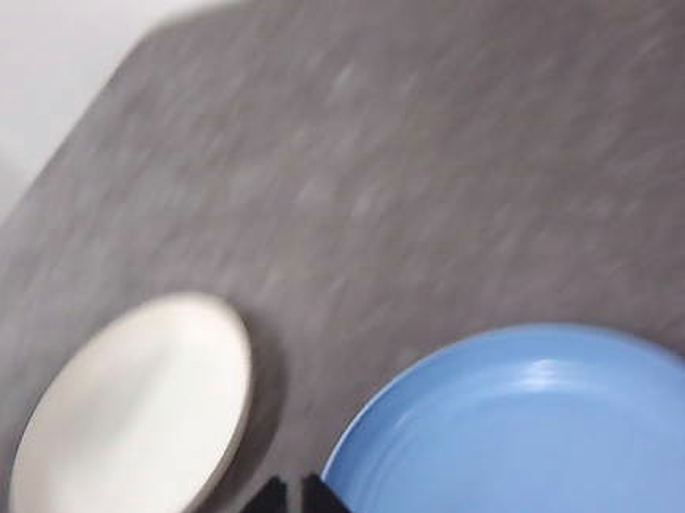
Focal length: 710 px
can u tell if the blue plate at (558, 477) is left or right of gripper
right
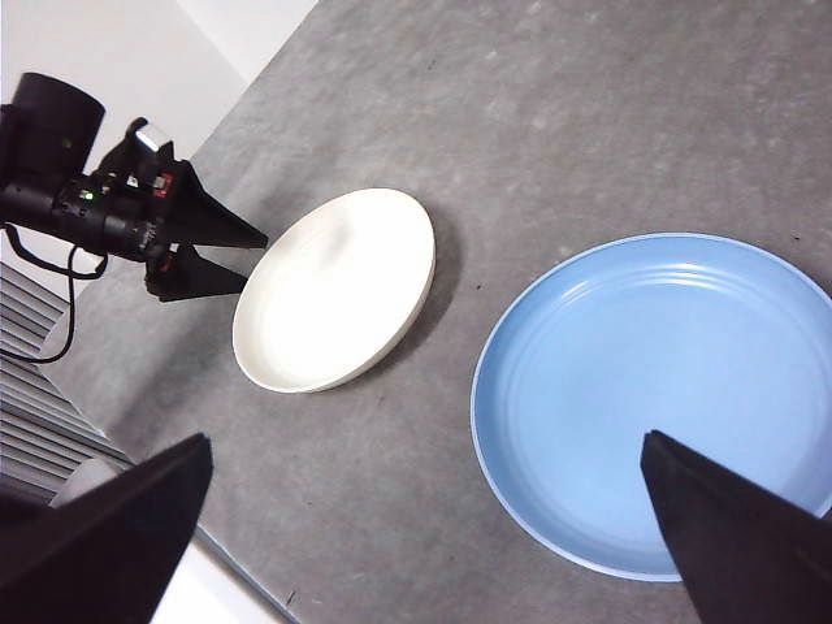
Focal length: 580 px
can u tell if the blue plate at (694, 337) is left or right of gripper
right
